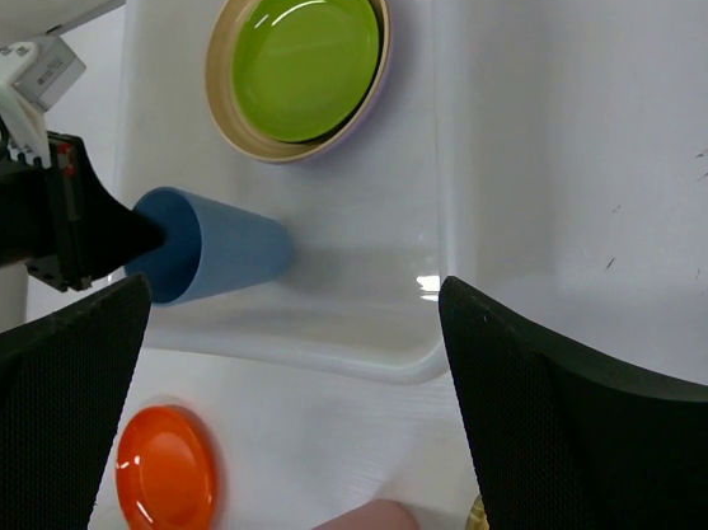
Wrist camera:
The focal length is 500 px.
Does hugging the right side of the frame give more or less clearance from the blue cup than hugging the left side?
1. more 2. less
1. more
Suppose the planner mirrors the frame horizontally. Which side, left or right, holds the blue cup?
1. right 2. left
1. right
